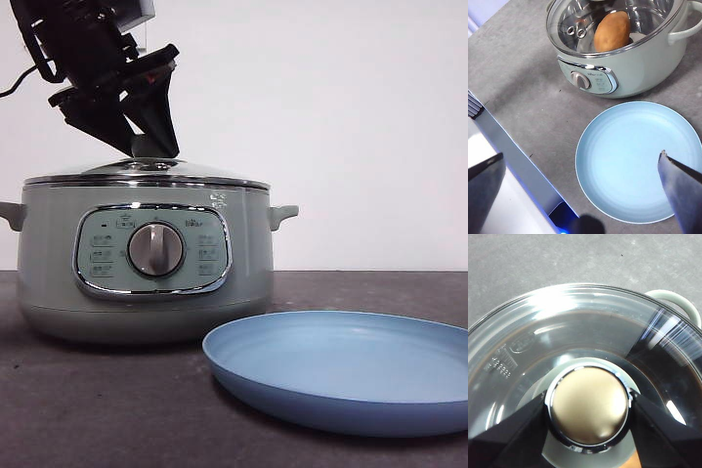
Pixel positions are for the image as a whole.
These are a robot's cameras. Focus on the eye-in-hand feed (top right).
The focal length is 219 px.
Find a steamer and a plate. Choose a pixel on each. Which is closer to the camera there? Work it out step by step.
Steamer: at (627, 54), depth ≈ 32.2 cm
Plate: at (639, 161), depth ≈ 36.3 cm
Compare the depths: 32.2 < 36.3
Closer to the camera: steamer
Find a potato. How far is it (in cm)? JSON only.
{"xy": [612, 31], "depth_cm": 38.6}
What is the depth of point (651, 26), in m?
0.449
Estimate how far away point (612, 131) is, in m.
0.402
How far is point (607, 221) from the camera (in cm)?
34.0
